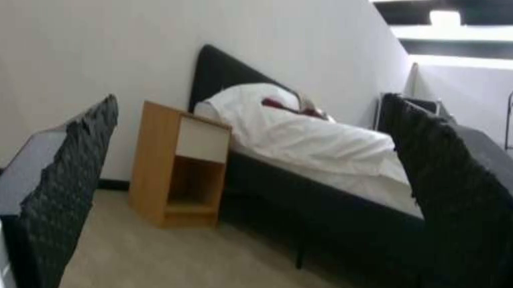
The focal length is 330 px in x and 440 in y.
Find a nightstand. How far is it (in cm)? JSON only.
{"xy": [183, 147], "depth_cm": 149.0}
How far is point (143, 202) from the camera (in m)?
1.59
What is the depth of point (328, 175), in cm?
142.8
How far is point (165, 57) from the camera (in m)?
2.00
